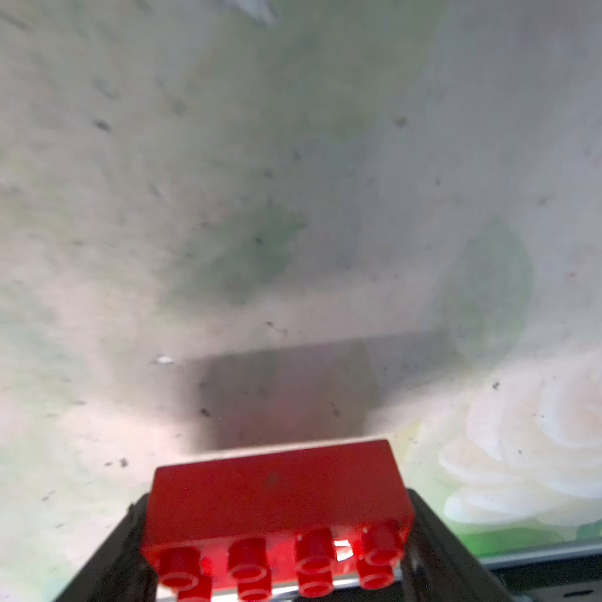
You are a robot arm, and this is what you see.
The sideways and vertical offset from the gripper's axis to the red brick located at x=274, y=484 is 0.000 metres to the right and 0.017 metres up.
